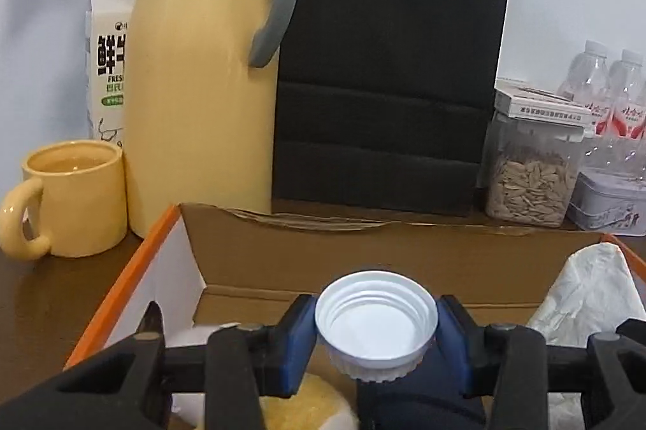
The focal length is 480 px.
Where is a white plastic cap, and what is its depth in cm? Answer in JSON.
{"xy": [376, 317], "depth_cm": 13.4}
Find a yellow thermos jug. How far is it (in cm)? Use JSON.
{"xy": [202, 69], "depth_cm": 34.0}
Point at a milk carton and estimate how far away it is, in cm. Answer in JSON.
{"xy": [109, 51], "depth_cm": 40.2}
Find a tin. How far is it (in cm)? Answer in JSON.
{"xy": [610, 200], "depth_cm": 52.4}
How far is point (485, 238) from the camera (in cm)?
34.0
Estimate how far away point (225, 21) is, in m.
0.336
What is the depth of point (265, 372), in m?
0.097
